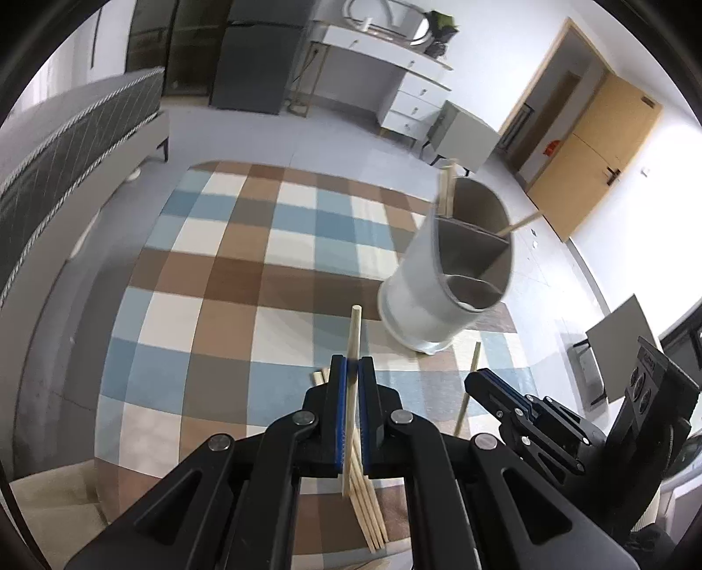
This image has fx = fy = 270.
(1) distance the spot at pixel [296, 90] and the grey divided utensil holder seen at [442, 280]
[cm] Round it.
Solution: Roughly 202 centimeters
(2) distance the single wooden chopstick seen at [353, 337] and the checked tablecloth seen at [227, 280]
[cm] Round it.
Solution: Roughly 21 centimeters
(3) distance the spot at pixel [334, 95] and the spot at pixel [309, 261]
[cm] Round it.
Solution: Roughly 211 centimeters
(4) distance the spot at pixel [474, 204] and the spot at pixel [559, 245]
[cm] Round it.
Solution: Roughly 250 centimeters
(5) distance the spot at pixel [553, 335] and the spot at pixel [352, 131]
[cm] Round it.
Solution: Roughly 173 centimeters
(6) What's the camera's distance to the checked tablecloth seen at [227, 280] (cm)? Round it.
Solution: Roughly 28 centimeters
